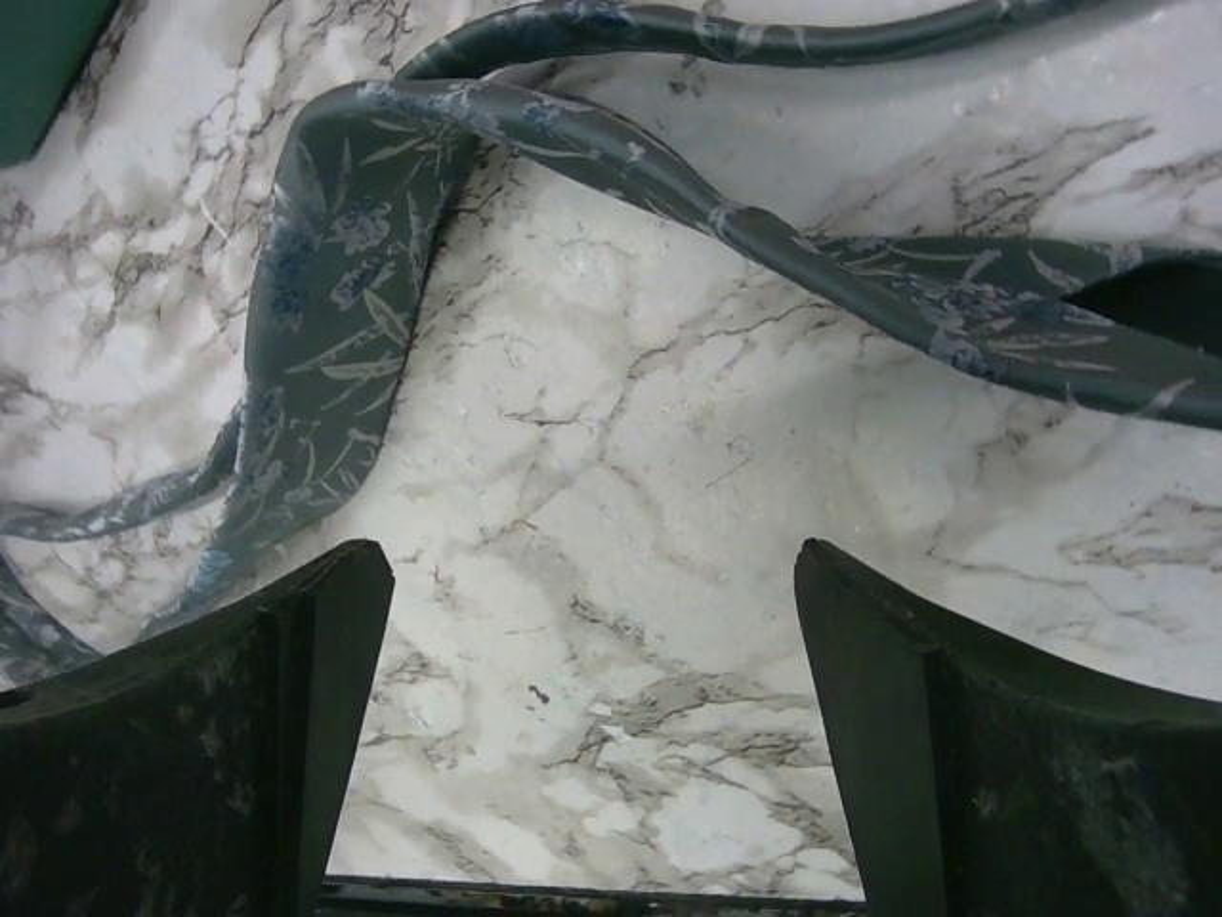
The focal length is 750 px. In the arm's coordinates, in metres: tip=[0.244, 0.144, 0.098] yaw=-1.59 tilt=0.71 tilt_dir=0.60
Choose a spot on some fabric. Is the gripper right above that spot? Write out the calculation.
Fabric: pixel (1041, 316)
Spot straight below the gripper: (726, 450)
Gap right in the image ≈ 0.074 m
Gap up in the image ≈ 0.047 m
Image right, in the arm's axes = (cos(yaw), sin(yaw)) = (cos(-1.59), sin(-1.59)) = (-0.019, -1.000)
Image up, in the arm's axes = (-sin(yaw), cos(yaw)) = (1.000, -0.019)
Move = gap right * image right + gap up * image up = 0.074 * (-0.019, -1.000) + 0.047 * (1.000, -0.019) = (0.046, -0.075) m
New position = tip + move = (0.244, 0.144) + (0.046, -0.075) = (0.290, 0.069) m
Distance to move = sqrt(0.046^2 + (-0.075)^2) = 0.088 m
Lined up (within 0.02 m)? 0.088 >= 0.02, so no
